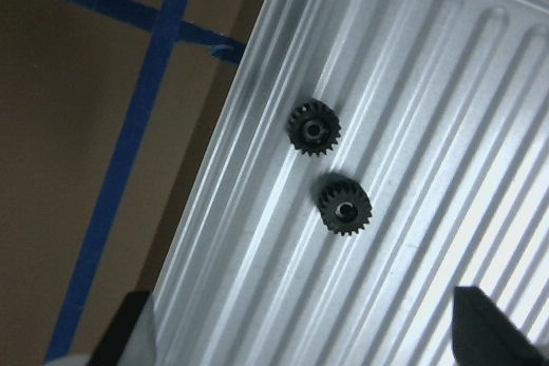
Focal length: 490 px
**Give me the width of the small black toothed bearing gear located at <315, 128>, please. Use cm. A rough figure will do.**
2

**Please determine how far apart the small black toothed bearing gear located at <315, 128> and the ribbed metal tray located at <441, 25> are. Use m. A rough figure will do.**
0.06

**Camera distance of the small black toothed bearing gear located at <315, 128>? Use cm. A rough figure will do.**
19

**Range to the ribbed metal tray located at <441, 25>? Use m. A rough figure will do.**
0.19

